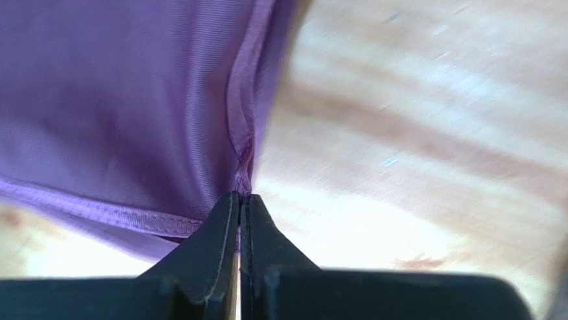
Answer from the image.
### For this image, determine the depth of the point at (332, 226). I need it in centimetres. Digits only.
22.3

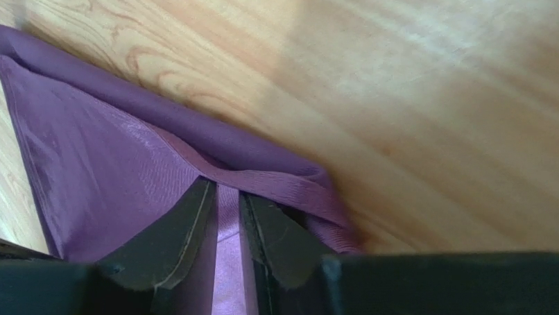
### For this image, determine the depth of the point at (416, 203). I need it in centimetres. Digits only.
11.7

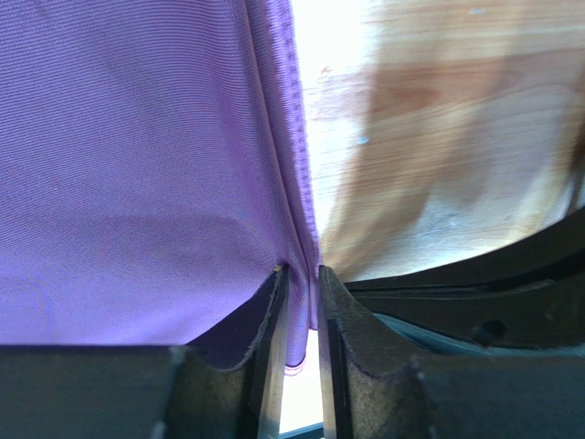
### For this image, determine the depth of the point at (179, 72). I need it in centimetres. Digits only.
9.6

